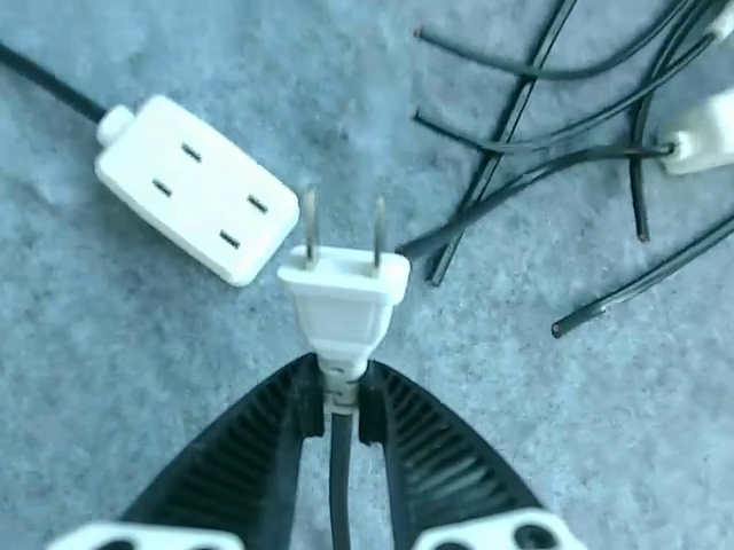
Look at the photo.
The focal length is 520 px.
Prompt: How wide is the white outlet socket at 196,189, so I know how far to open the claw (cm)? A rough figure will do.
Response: 3 cm

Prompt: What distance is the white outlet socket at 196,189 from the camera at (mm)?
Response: 136 mm

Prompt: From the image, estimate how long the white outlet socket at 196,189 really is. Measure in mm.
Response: 57 mm

